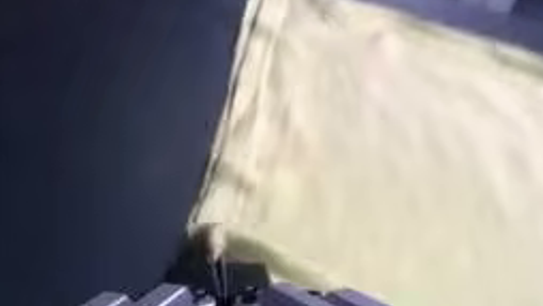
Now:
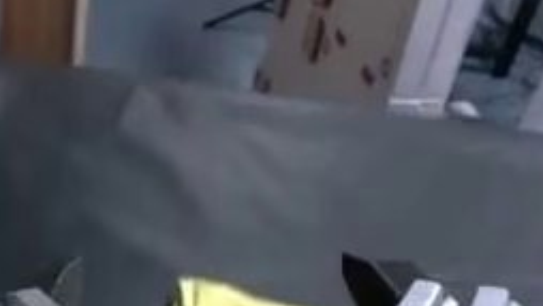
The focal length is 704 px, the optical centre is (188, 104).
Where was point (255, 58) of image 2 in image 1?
hidden
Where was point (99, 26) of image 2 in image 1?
hidden
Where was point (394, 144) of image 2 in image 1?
out of view
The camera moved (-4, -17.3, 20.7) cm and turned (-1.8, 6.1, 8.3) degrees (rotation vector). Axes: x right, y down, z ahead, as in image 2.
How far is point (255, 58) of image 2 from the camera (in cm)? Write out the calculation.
Same point in image 1: hidden, so can't triangulate
Depth ≈ 231.2 cm
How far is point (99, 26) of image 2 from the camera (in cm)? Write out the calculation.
Same point in image 1: hidden, so can't triangulate
Depth ≈ 232.3 cm
